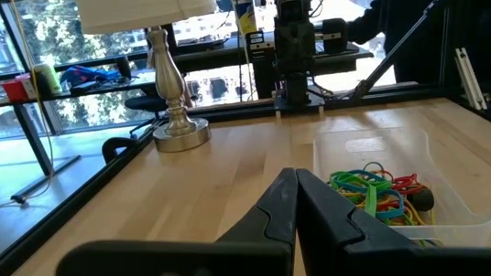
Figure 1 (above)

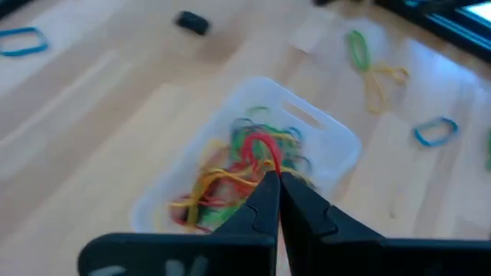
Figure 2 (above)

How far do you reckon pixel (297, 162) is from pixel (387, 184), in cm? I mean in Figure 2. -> Measured in 3D, the distance from pixel (297, 162) to pixel (387, 184) is 13 centimeters.
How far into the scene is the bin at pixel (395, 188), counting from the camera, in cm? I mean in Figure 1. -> The camera's distance to the bin at pixel (395, 188) comes out to 34 centimeters.
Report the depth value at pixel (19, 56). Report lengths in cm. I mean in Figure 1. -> In camera coordinates, pixel (19, 56) has a depth of 324 centimeters.
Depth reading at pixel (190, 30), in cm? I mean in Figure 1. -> The camera depth at pixel (190, 30) is 266 centimeters.
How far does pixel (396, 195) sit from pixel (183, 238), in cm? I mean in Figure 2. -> The direct distance between pixel (183, 238) and pixel (396, 195) works out to 36 centimeters.
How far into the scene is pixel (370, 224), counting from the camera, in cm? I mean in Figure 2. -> The camera is separated from pixel (370, 224) by 30 centimeters.
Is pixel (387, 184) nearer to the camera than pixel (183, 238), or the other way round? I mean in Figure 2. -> The nearer to the camera, of pixel (183, 238) and pixel (387, 184), is pixel (183, 238).
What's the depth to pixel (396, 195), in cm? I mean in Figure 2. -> The camera depth at pixel (396, 195) is 32 centimeters.
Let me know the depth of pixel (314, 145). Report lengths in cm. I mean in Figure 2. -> Along the camera's viewing axis, pixel (314, 145) is 33 centimeters out.
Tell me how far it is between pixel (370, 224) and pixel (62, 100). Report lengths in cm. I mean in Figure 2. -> The distance of pixel (370, 224) from pixel (62, 100) is about 42 centimeters.
